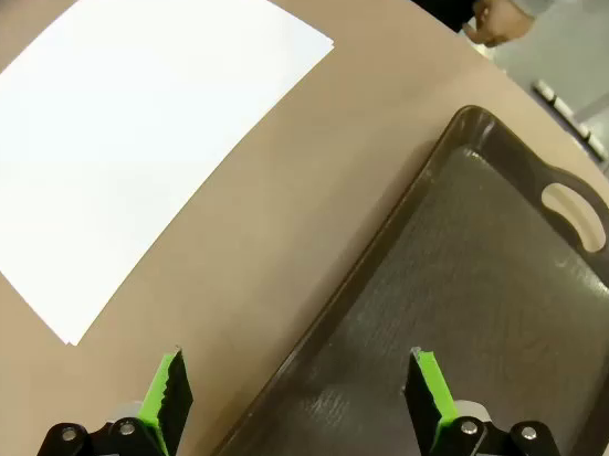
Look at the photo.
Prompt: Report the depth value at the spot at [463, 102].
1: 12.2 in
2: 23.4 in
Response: 1

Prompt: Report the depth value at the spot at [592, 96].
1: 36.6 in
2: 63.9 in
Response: 2

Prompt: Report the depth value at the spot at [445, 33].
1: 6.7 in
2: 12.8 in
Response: 2

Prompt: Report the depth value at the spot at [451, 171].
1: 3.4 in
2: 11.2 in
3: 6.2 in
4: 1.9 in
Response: 2

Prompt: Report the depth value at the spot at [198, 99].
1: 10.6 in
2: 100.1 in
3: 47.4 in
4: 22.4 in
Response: 1

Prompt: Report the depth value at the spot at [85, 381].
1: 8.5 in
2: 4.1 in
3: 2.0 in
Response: 1

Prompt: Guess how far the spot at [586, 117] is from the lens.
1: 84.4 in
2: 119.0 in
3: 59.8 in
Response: 3

